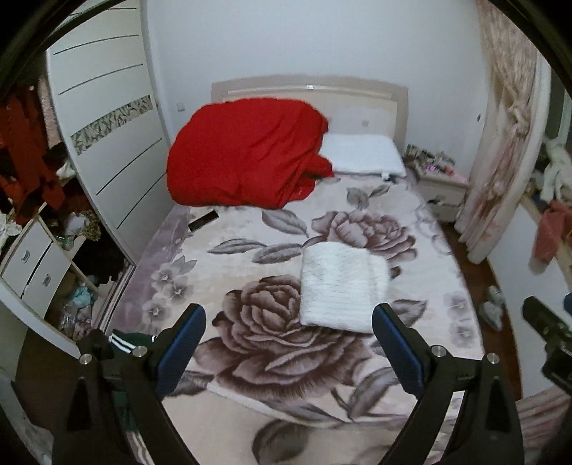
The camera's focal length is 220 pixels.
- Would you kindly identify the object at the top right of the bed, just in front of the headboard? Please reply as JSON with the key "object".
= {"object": "white pillow"}
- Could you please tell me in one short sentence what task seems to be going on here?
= A piece of clothing laid out on the bed seems to be getting folded.
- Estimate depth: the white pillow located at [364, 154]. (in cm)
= 119.8
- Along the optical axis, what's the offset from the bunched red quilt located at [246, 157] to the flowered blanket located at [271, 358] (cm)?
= -43.4
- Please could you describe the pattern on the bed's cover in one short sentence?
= It has a pattern of large flowers and leaves on a pale background.
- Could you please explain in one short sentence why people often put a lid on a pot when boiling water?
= A lid traps heat, so the water boils sooner and uses less energy.
